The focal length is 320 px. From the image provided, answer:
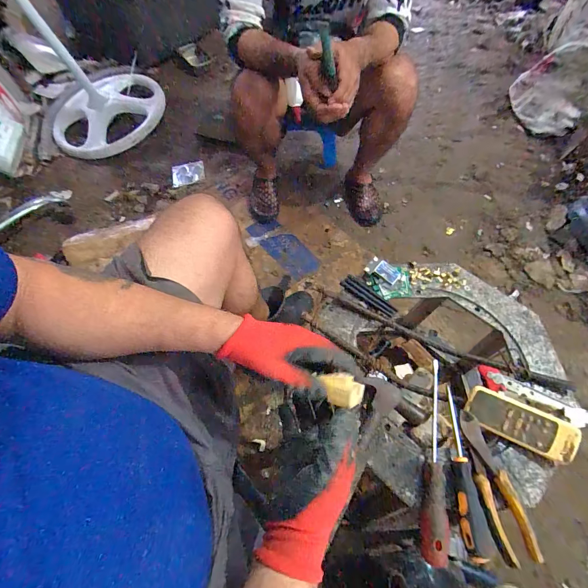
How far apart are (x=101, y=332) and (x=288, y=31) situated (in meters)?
0.827

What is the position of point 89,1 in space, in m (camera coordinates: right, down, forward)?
(-0.822, -1.174, 1.284)

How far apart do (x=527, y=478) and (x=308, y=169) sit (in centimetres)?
115.9

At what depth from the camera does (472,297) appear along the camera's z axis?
57.3 cm

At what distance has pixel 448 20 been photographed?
180.3 centimetres

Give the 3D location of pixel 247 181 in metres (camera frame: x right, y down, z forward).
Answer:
(-0.166, -0.406, 1.148)

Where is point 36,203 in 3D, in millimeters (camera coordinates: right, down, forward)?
(-850, -298, 1057)

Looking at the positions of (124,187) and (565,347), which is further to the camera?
(124,187)

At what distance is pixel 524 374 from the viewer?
50.5cm

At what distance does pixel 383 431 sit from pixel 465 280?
1.052ft

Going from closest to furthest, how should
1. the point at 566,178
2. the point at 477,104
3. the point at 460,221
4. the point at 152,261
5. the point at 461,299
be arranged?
the point at 152,261 → the point at 461,299 → the point at 460,221 → the point at 566,178 → the point at 477,104

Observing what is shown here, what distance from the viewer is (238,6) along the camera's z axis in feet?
2.367

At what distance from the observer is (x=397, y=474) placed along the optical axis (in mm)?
438

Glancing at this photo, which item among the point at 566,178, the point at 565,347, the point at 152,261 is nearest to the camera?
the point at 152,261

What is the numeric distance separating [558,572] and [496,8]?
9.007ft

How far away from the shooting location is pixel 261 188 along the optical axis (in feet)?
3.647

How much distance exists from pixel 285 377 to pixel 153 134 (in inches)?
49.58

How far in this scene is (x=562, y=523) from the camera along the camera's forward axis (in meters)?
0.686

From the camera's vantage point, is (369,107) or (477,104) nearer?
(369,107)

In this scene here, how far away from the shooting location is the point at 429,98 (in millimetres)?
1462

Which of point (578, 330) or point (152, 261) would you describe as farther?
point (578, 330)

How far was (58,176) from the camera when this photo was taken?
3.856 feet

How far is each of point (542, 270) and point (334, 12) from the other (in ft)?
3.211
